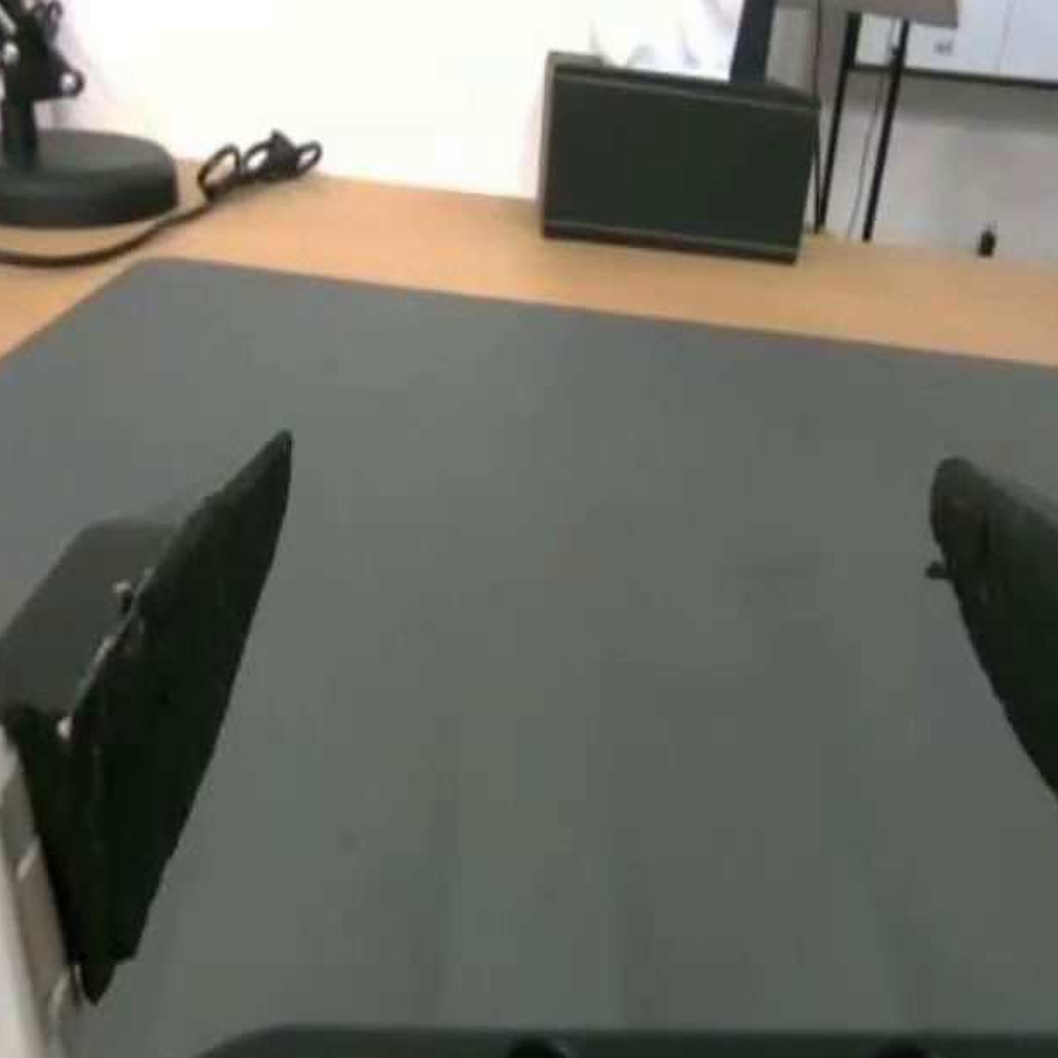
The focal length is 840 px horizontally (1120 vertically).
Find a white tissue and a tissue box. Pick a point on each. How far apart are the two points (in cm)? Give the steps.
White tissue: pixel (667, 6), depth ≈ 65.2 cm
Tissue box: pixel (667, 161), depth ≈ 62.9 cm
Difference across the image ≈ 9.8 cm
Depth difference = 65.2 − 62.9 = 2.3 cm
Distance = √(difference across the image² + depth difference²) = √(9.8² + 2.3²) = 10.1 cm
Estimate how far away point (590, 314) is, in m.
0.50
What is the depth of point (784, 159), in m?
0.63
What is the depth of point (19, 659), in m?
0.08
